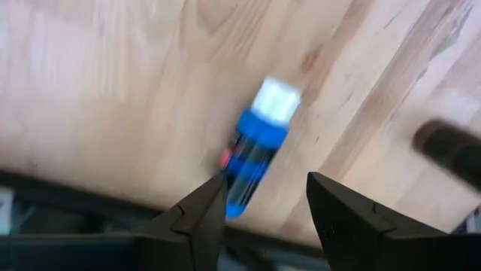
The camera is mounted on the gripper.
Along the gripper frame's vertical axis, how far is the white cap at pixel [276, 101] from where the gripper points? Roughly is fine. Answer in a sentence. In the gripper's frame, the vertical correction needed to align with the white cap at pixel [276, 101] is 2 centimetres up.
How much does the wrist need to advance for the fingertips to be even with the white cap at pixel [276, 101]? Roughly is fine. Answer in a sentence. Depth-wise, along the approach, the white cap at pixel [276, 101] lies in front of the fingers by 7 centimetres.
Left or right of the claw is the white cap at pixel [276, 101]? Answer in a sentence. Compared with the jaws, the white cap at pixel [276, 101] is off to the right.
